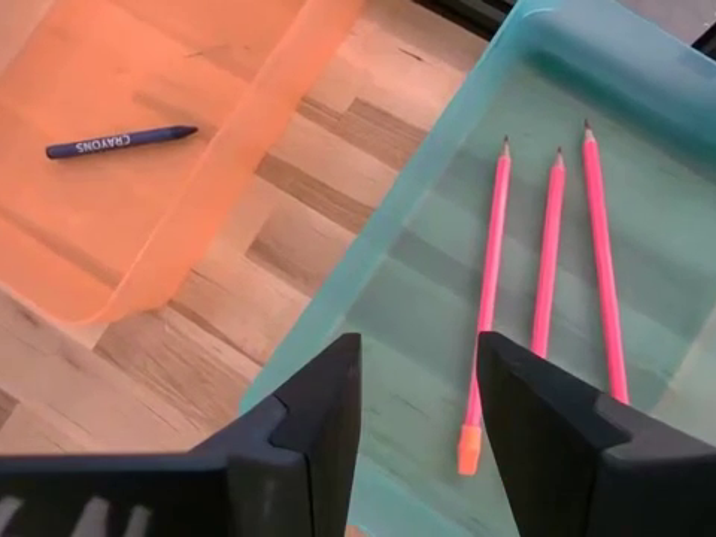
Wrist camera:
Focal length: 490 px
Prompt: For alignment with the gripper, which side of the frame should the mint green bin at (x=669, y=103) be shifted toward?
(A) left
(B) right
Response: A

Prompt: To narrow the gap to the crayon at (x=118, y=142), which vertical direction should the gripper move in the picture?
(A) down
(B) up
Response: B

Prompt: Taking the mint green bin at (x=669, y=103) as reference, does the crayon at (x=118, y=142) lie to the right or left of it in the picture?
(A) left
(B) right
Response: A

